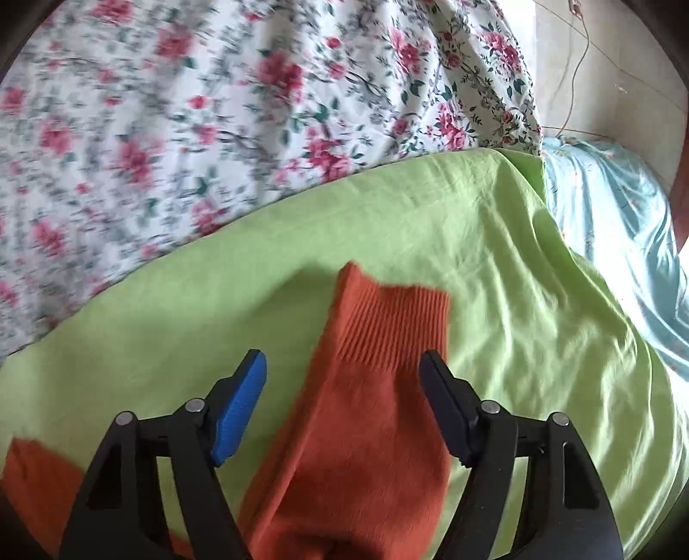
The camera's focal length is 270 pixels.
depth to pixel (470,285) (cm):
17.2
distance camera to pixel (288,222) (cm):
20.7
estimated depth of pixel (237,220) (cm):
21.2
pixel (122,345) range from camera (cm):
16.7
